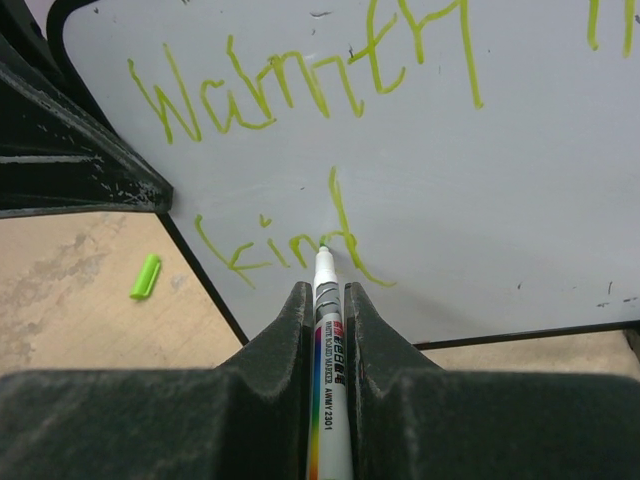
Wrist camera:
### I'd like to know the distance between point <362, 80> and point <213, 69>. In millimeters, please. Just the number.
54

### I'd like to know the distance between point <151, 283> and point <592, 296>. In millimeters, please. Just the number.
327

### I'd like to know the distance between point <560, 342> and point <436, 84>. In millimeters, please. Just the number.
175

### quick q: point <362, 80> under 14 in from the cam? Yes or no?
Yes.

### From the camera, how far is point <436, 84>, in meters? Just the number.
0.145

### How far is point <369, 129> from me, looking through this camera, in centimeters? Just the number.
16.0

